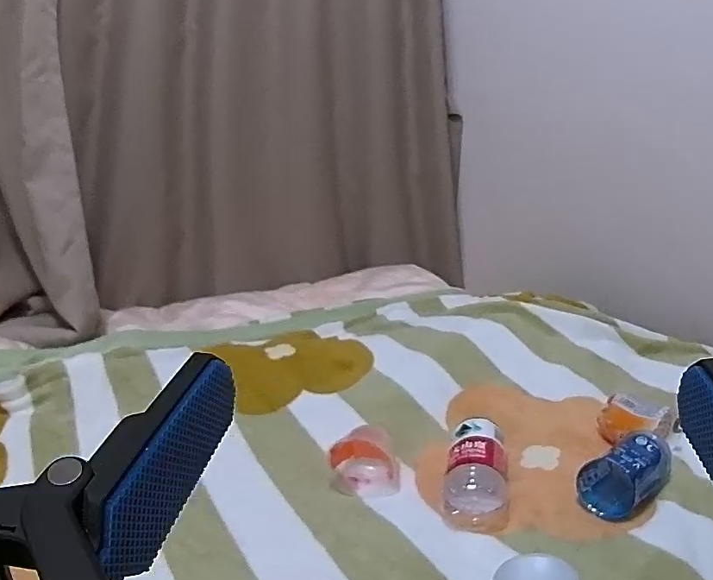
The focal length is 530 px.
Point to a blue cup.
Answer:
(624, 472)

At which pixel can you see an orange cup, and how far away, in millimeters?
(634, 416), 524 millimeters

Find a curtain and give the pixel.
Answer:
(96,23)

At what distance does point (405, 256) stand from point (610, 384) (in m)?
0.742

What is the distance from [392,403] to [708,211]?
1.917 feet

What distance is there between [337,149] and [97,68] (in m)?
0.604

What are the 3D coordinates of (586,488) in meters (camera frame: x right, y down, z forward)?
(0.218, 0.205, 0.471)

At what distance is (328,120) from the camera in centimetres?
121.3

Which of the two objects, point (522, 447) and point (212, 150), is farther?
point (212, 150)

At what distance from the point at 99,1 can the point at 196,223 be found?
1.848 feet

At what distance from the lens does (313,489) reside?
57.6 centimetres

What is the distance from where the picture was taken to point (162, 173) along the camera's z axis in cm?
111.5

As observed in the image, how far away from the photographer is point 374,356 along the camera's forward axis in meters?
0.811

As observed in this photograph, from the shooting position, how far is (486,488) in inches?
19.34

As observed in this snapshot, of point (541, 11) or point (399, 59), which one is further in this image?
point (399, 59)

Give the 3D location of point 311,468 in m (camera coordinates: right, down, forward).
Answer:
(-0.059, 0.212, 0.612)

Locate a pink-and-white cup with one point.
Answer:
(365, 460)

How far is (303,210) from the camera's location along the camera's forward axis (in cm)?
124.2

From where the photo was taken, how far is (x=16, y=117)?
2.506 feet

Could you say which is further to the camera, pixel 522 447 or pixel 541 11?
pixel 541 11

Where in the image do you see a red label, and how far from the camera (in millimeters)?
[476,451], 526 millimeters

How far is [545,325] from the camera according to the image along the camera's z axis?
0.822 m
